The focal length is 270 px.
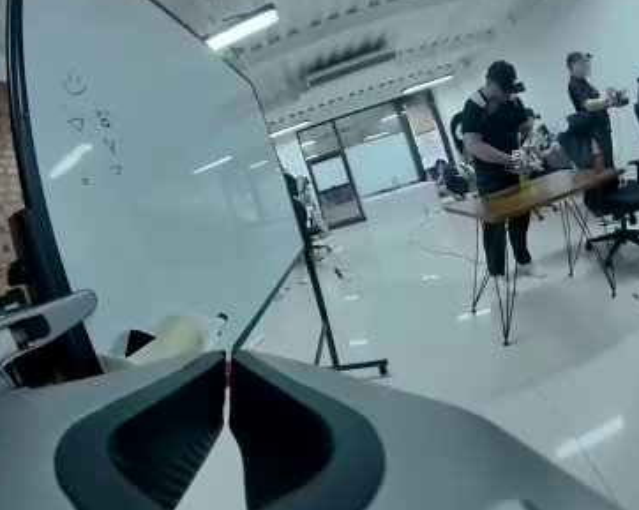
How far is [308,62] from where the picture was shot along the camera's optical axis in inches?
116.02

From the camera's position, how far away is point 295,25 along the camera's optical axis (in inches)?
82.61

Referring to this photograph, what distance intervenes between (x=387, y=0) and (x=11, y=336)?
340.4 cm

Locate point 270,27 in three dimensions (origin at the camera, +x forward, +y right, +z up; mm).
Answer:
(1991, -325, 2152)

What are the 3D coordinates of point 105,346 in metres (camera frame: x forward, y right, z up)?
(0.199, -0.200, -0.098)

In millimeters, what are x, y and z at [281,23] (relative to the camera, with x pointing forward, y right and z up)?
(1999, -221, 2185)

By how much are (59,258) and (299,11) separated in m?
2.820

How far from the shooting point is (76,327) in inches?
6.55

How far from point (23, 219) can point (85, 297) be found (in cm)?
9.5

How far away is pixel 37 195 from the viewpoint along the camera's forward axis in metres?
0.149

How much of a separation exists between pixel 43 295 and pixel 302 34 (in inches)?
120.54

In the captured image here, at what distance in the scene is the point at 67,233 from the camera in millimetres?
178

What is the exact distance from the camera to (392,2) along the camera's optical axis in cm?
209.7

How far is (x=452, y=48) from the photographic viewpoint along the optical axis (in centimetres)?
343.9

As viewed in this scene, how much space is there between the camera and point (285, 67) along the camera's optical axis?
2.886 metres

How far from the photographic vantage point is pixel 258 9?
129.4 centimetres
